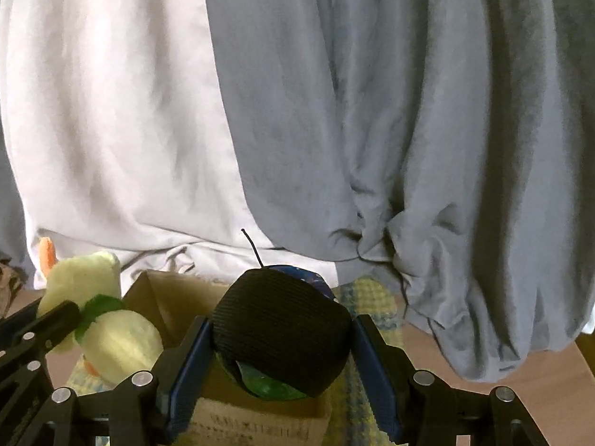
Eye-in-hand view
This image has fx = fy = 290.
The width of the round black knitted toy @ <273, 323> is 36 mm.
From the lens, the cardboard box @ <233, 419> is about 202 mm away.
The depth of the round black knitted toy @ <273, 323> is 99 mm.
